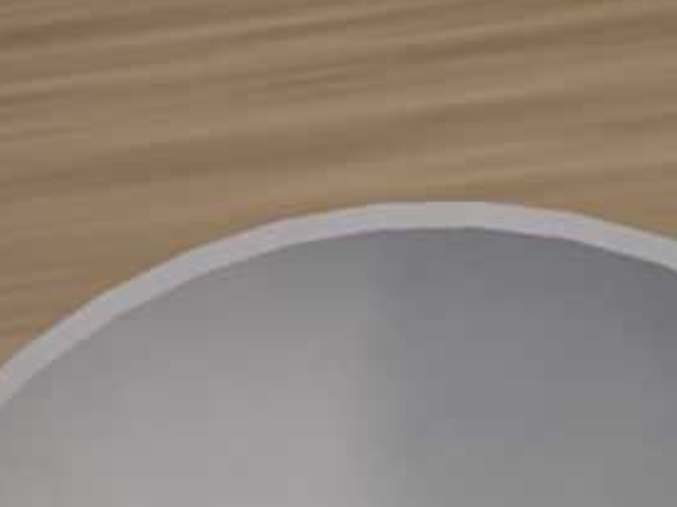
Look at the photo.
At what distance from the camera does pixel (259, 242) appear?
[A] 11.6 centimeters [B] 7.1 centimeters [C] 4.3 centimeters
A
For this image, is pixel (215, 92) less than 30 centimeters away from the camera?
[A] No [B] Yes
B
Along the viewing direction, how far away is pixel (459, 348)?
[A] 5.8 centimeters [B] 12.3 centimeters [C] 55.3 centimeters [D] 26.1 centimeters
B
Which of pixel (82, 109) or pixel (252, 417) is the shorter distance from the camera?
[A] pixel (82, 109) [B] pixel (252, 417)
B
